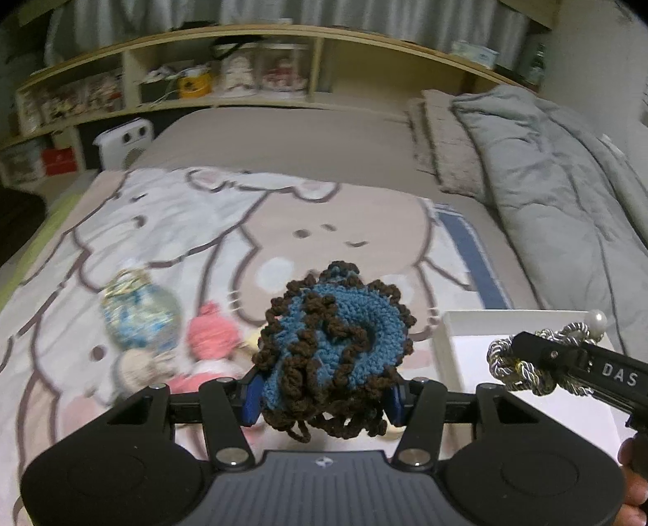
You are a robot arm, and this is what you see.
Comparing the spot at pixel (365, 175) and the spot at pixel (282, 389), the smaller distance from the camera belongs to the spot at pixel (282, 389).
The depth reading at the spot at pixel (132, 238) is 42.2 cm.
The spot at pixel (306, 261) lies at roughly 43.4 cm from the camera.
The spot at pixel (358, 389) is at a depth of 10.9 cm.
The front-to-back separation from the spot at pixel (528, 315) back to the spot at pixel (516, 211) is 21.2 cm.
